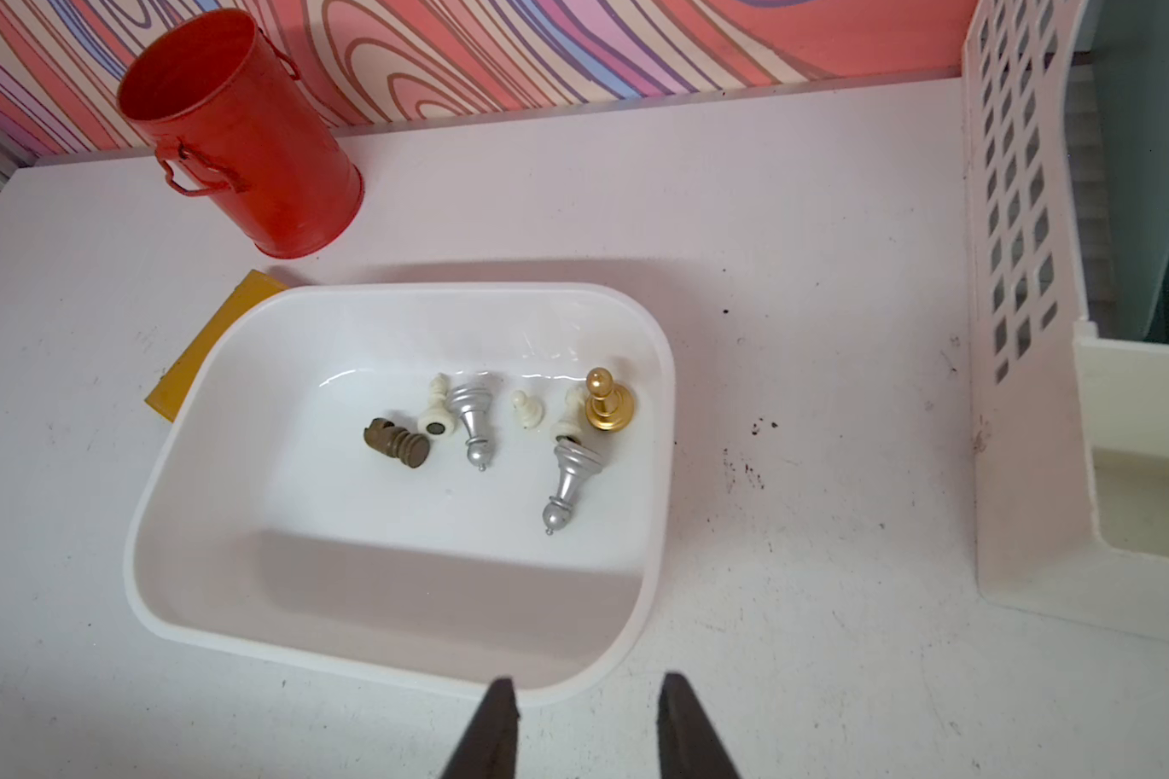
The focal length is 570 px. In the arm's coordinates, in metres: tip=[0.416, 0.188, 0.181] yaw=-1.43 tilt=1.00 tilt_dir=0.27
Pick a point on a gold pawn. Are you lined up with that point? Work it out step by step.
Gold pawn: pixel (603, 401)
Where the gripper would land, going straight down: (675, 721)
Error right in the image: about -0.026 m
Error up in the image: about 0.134 m
Image right, in the arm's axes = (cos(yaw), sin(yaw)) = (cos(-1.43), sin(-1.43)) = (0.140, -0.990)
Image up, in the arm's axes = (-sin(yaw), cos(yaw)) = (0.990, 0.140)
Move = error right * image right + error up * image up = -0.026 * (0.140, -0.990) + 0.134 * (0.990, 0.140) = (0.129, 0.044) m
New position = tip + move = (0.416, 0.188) + (0.129, 0.044) = (0.545, 0.232) m
Length of the move = sqrt(0.129^2 + 0.044^2) = 0.136 m
Lined up (within 0.02 m)? 0.136 >= 0.02, so no
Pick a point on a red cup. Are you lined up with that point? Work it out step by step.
Red cup: pixel (243, 135)
Where the gripper would land, going straight down: (675, 721)
Error right in the image: about -0.236 m
Error up in the image: about 0.289 m
Image right, in the arm's axes = (cos(yaw), sin(yaw)) = (cos(-1.43), sin(-1.43)) = (0.140, -0.990)
Image up, in the arm's axes = (-sin(yaw), cos(yaw)) = (0.990, 0.140)
Move = error right * image right + error up * image up = -0.236 * (0.140, -0.990) + 0.289 * (0.990, 0.140) = (0.253, 0.274) m
New position = tip + move = (0.416, 0.188) + (0.253, 0.274) = (0.669, 0.462) m
Length of the move = sqrt(0.253^2 + 0.274^2) = 0.373 m
Lined up (within 0.02 m)? 0.373 >= 0.02, so no
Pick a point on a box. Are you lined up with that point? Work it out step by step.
Box: pixel (385, 602)
Where the gripper would land, going straight down: (675, 721)
Error right in the image: about -0.144 m
Error up in the image: about 0.049 m
Image right, in the arm's axes = (cos(yaw), sin(yaw)) = (cos(-1.43), sin(-1.43)) = (0.140, -0.990)
Image up, in the arm's axes = (-sin(yaw), cos(yaw)) = (0.990, 0.140)
Move = error right * image right + error up * image up = -0.144 * (0.140, -0.990) + 0.049 * (0.990, 0.140) = (0.028, 0.149) m
New position = tip + move = (0.416, 0.188) + (0.028, 0.149) = (0.444, 0.337) m
Length of the move = sqrt(0.028^2 + 0.149^2) = 0.152 m
Lined up (within 0.02 m)? 0.152 >= 0.02, so no
